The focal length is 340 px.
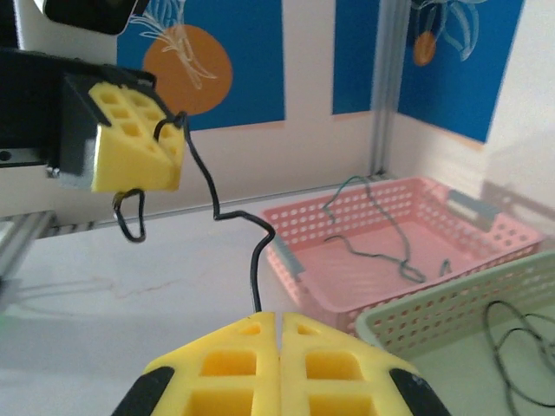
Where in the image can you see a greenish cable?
(405,247)

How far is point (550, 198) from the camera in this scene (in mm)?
463

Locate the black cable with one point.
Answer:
[254, 260]

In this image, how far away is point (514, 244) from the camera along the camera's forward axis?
41.9 cm

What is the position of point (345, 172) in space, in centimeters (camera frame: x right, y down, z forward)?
(17.0, -8.6, 83.4)

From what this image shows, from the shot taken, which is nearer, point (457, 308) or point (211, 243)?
point (457, 308)

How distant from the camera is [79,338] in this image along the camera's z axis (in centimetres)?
38.4

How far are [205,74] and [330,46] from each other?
258 millimetres

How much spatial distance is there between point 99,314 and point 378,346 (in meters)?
0.336

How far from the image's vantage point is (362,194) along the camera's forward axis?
0.521 metres

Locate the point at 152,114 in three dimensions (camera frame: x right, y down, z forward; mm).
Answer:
(-68, -51, 187)

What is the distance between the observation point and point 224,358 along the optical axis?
2.83 inches

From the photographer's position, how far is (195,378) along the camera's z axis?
0.199 feet

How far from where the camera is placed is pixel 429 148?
67.5 centimetres

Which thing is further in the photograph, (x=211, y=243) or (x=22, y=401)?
(x=211, y=243)

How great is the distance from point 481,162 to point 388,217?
0.182 meters

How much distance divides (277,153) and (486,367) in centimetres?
54.8

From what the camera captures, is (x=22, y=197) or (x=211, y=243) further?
(x=22, y=197)

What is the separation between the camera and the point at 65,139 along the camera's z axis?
0.174 meters
